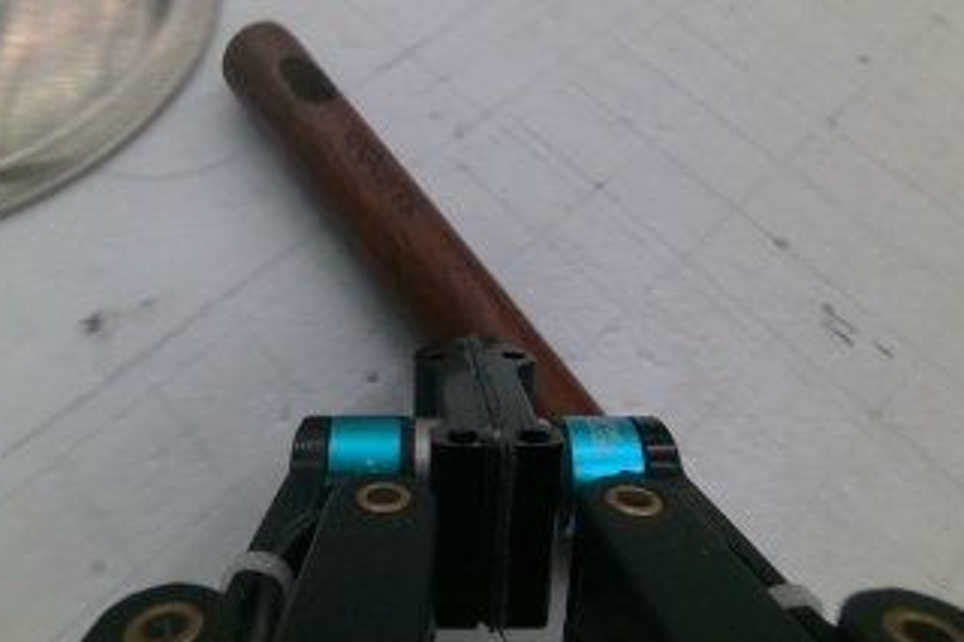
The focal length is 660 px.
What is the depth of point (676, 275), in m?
0.137
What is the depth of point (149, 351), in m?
0.123
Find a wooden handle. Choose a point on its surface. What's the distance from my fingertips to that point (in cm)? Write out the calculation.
Where the fingertips would meet: at (459, 405), depth ≈ 11.4 cm
Wooden handle: at (384, 182), depth ≈ 12.4 cm
Ahead = object depth - fingertip depth = 12.4 - 11.4 = 1.0 cm
Right of the fingertips ≈ -1.3 cm
Down from the fingertips ≈ -4.1 cm
Straight-line distance = sqrt(ahead^2 + right^2 + down^2) = sqrt(1.0^2 + (-1.3)^2 + (-4.1)^2) = 4.4 cm
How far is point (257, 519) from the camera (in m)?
0.111
